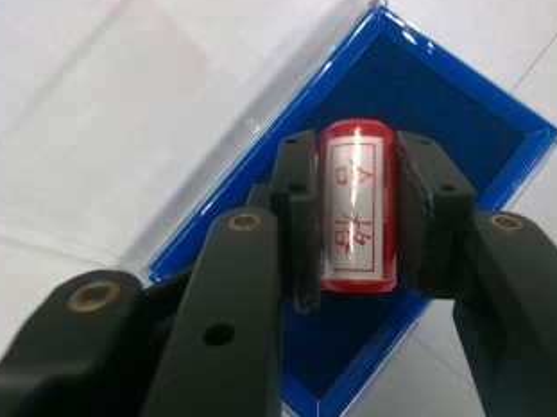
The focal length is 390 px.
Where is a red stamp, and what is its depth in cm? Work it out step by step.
Position in the image: (357, 206)
Edges: (356, 118), (359, 290)
Span in pixels = sqrt((359 - 356)^2 + (290 - 118)^2) = 172 px
True span ≈ 4.7 cm
Depth = focal length * true span / span in pixels = 390 * 4.7 / 172 = 10.7 cm
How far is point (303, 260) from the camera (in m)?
0.087
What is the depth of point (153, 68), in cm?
16.5
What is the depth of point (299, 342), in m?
0.131
